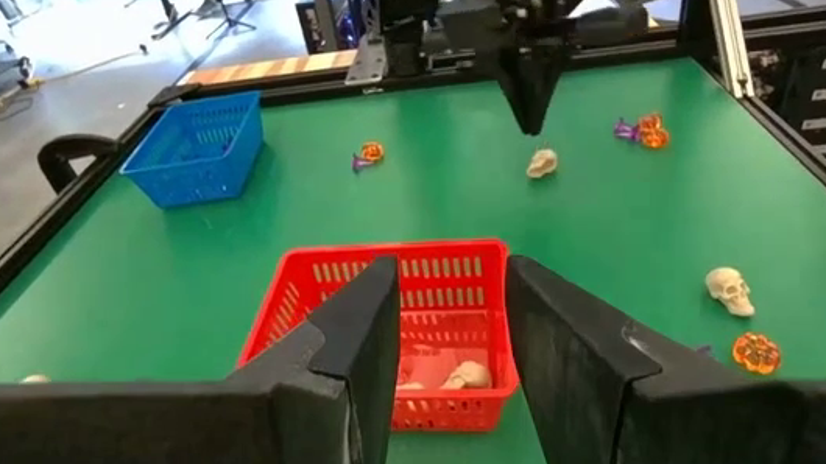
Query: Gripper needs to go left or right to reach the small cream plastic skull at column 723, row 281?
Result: Right!
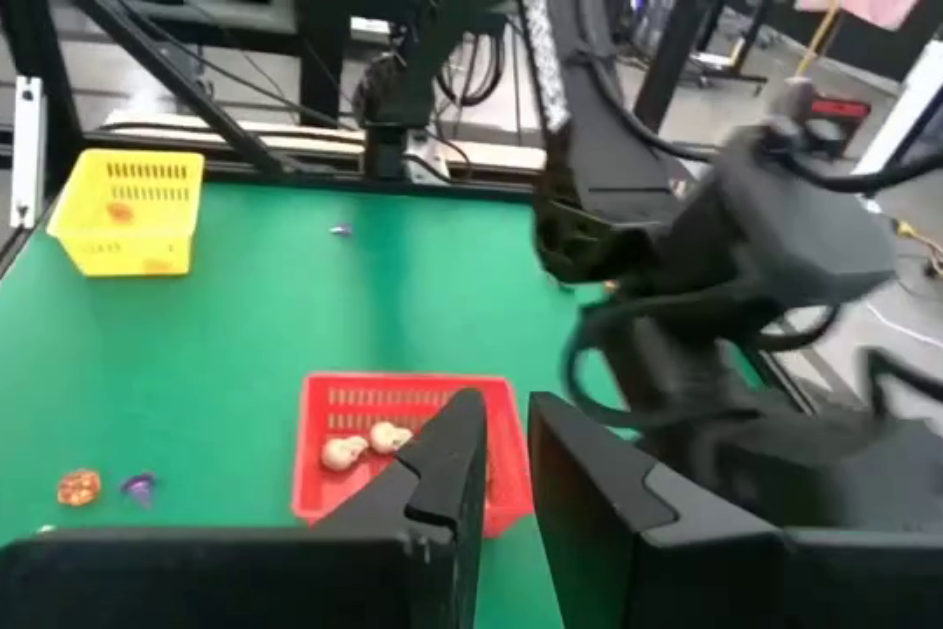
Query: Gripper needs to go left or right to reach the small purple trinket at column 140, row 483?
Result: Left!
